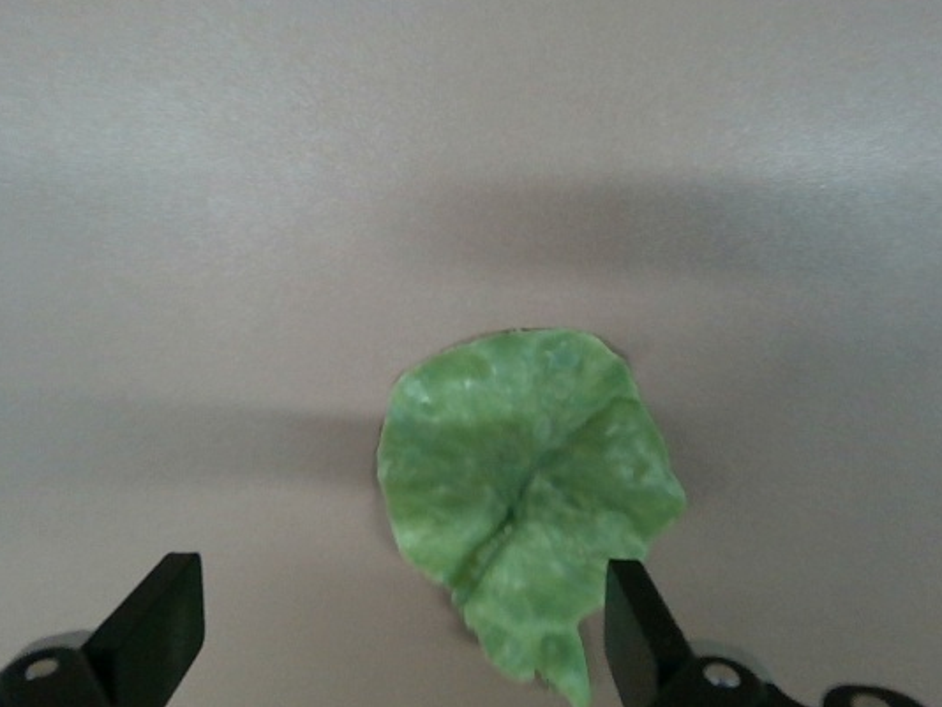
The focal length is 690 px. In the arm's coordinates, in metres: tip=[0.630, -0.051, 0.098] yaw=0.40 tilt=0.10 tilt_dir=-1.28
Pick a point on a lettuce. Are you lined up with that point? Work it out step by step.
Lettuce: pixel (523, 466)
Where the gripper would land: (424, 449)
Error right in the image ≈ 0.037 m
Error up in the image ≈ -0.007 m
Image right, in the arm's axes = (cos(yaw), sin(yaw)) = (cos(0.40), sin(0.40)) = (0.921, 0.389)
Image up, in the arm's axes = (-sin(yaw), cos(yaw)) = (-0.389, 0.921)
Move = error right × image right + error up × image up = 0.037 × (0.921, 0.389) + (-0.007) × (-0.389, 0.921) = (0.037, 0.008) m
Goal = tip + move = (0.630, -0.051) + (0.037, 0.008) = (0.667, -0.043) m
Distance to move = √(0.037² + 0.008²) = 0.038 m
Lined up (within 0.02 m)? 0.038 ≥ 0.02, so no
